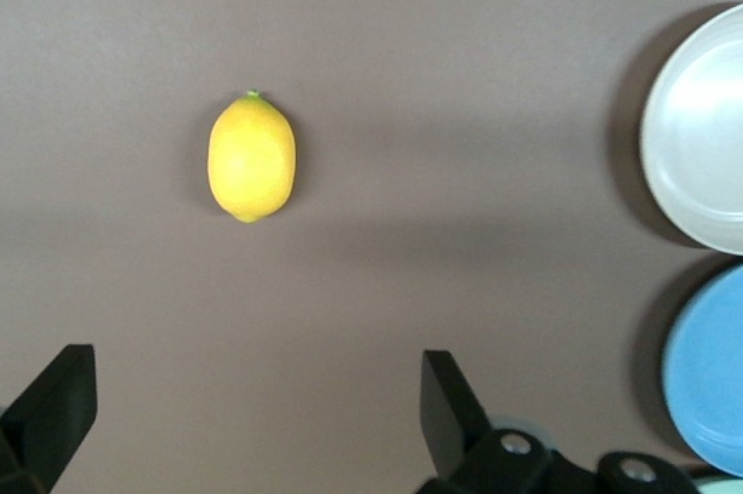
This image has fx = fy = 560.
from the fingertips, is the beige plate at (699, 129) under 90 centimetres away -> yes
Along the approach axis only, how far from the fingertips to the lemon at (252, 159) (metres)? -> about 0.212 metres
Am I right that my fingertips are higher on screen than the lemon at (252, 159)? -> no
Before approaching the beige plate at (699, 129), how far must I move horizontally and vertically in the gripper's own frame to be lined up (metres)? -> 0.327 metres right, 0.069 metres up
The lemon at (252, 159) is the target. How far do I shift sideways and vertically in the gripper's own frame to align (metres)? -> 0.018 metres left, 0.049 metres up
